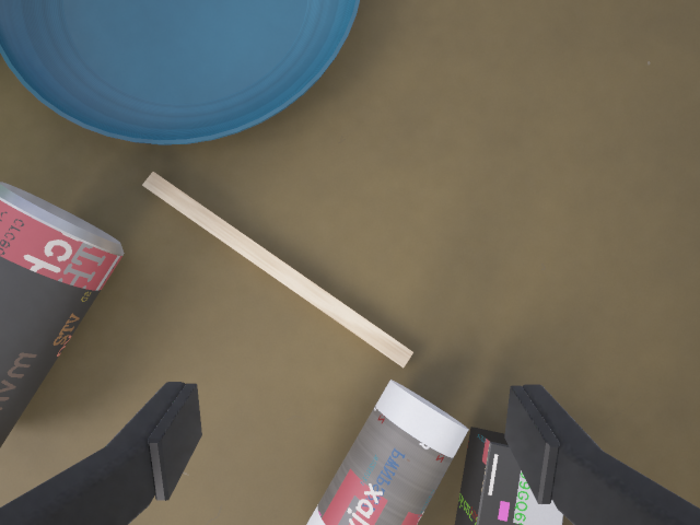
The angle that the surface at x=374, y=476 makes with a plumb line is 63 deg.
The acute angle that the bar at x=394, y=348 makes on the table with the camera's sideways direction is 35 deg.
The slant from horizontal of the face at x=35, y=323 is 59 deg.
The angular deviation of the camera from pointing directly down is 8 deg.
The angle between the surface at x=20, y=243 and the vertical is 70 deg.
